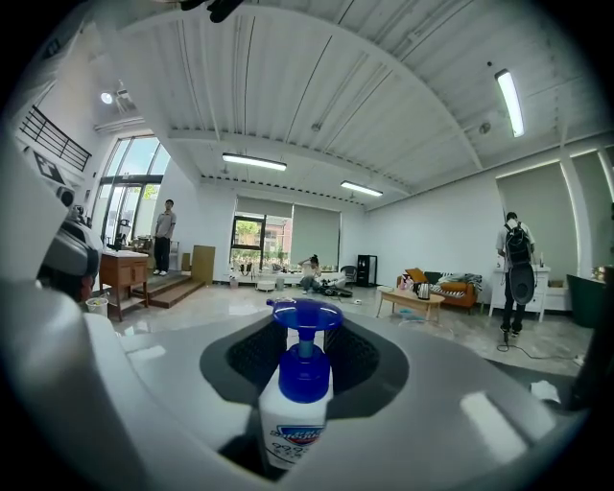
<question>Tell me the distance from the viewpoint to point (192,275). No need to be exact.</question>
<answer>It's about 3.29 m away.</answer>
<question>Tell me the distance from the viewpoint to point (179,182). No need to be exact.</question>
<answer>It's about 3.30 m away.</answer>
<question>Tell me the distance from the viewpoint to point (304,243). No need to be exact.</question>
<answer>It's about 4.61 m away.</answer>
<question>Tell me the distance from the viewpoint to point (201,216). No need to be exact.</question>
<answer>It's about 3.60 m away.</answer>
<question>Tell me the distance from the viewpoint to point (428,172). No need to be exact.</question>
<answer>It's about 2.53 m away.</answer>
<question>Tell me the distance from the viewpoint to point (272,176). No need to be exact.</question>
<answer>It's about 3.64 m away.</answer>
